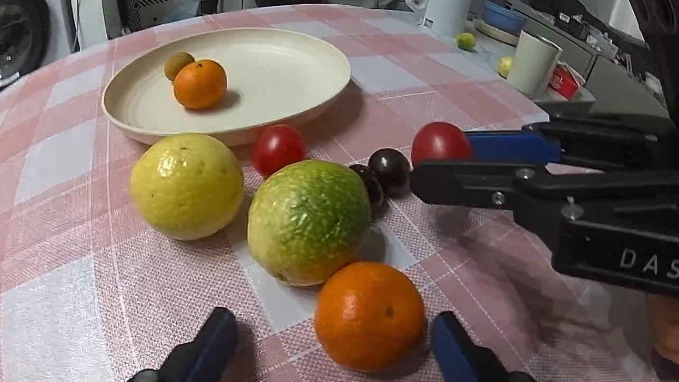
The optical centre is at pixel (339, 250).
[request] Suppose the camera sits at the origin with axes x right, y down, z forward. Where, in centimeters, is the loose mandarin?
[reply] (1.2, 2.8, 10.1)
